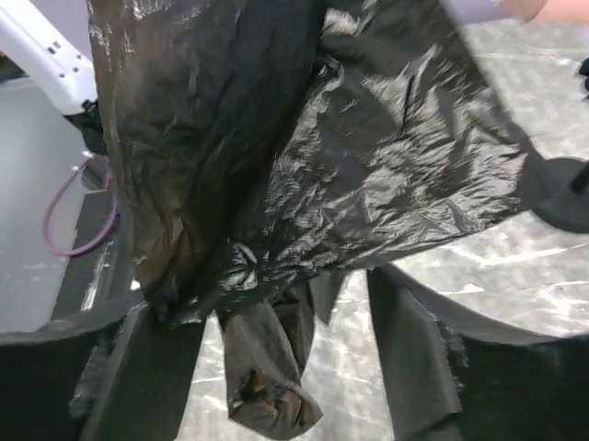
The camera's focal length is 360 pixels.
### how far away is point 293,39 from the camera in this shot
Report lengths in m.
Estimated at 0.077 m.

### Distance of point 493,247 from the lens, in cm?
Close to 44.1 cm.

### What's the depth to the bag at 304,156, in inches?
Close to 3.4 in.

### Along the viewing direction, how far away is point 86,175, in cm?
Close to 59.9 cm.

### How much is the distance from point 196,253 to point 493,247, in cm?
Somewhere around 43.8 cm.

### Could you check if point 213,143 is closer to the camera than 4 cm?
no

